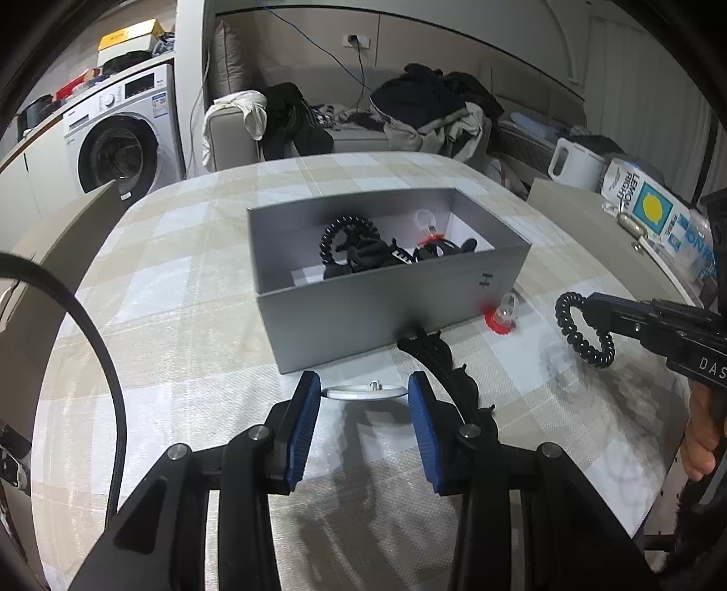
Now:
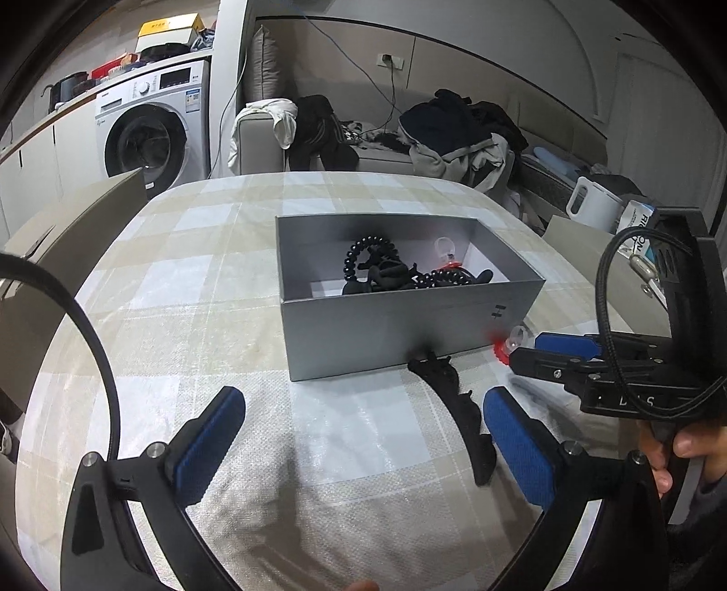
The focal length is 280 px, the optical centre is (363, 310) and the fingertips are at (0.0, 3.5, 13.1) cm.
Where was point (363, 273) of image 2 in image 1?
[341, 255]
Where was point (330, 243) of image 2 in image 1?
[306, 229]
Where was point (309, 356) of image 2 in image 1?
[295, 346]
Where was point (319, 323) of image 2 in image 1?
[301, 311]
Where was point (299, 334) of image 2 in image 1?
[282, 326]
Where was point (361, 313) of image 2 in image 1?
[343, 297]
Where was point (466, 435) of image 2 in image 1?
[465, 411]
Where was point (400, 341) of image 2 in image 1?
[386, 320]
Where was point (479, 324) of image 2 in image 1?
[467, 295]
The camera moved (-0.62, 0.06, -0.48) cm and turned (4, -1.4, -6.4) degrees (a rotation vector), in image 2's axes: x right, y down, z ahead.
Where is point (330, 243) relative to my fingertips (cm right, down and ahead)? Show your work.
Same point in image 1: (306, 229)
Lens distortion: small
Corrected for the turn = (306, 229) rotated by (-4, 1.4, 6.4) degrees = (322, 245)
Parallax in x = 322 - 330 = -8 px, too small to triangulate
Depth ≈ 21.4 cm
Right of the camera = (x - centre x) * depth / focal length = (330 - 363) * 21.4 / 280 = -2.5 cm
Down from the camera = (y - centre y) * depth / focal length = (243 - 310) * 21.4 / 280 = -5.1 cm
Offset = (right, down, depth) - fingertips = (-2.5, -5.1, 21.4) - (0.0, 3.5, 13.1) = (-2.5, -8.6, 8.3) cm
Between the fingers? no
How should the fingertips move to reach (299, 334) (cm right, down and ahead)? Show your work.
Same point in image 1: (282, 326)
Lens distortion: too large to triangulate
Depth ≈ 13.8 cm
Right of the camera = (x - centre x) * depth / focal length = (299 - 363) * 13.8 / 280 = -3.2 cm
Down from the camera = (y - centre y) * depth / focal length = (334 - 310) * 13.8 / 280 = 1.2 cm
Offset = (right, down, depth) - fingertips = (-3.2, 1.2, 13.8) - (0.0, 3.5, 13.1) = (-3.2, -2.3, 0.7) cm
Between the fingers? no
